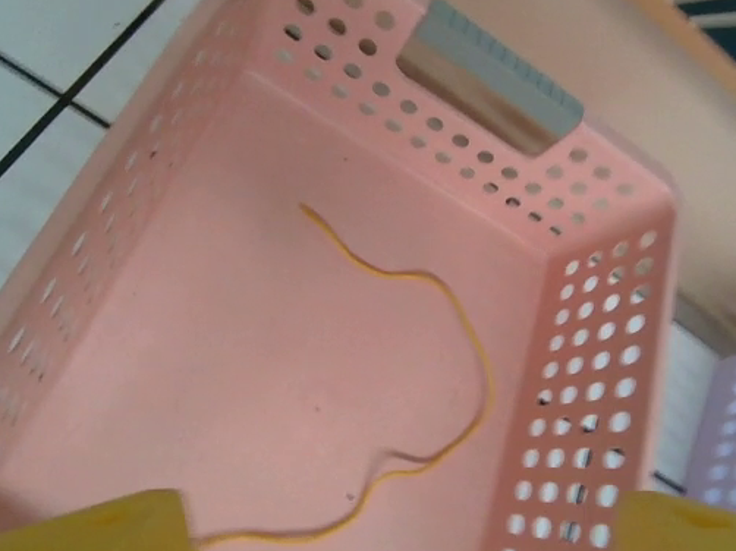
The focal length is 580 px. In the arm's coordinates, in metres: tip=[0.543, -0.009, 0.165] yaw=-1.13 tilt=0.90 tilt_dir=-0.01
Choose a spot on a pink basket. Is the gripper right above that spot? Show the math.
Pink basket: at (579, 377)
Going straight down, the gripper lands at: (212, 506)
Gap right in the image ~ 0.147 m
Gap up in the image ~ 0.054 m
Image right, in the arm's axes = (cos(yaw), sin(yaw)) = (cos(-1.13), sin(-1.13)) = (0.427, -0.904)
Image up, in the arm's axes = (-sin(yaw), cos(yaw)) = (0.904, 0.427)
Move = gap right * image right + gap up * image up = 0.147 * (0.427, -0.904) + 0.054 * (0.904, 0.427) = (0.112, -0.110) m
New position = tip + move = (0.543, -0.009) + (0.112, -0.110) = (0.655, -0.119) m
Distance to move = sqrt(0.112**2 + (-0.110)**2) = 0.157 m
Lined up (within 0.02 m)? 0.157 >= 0.02, so no
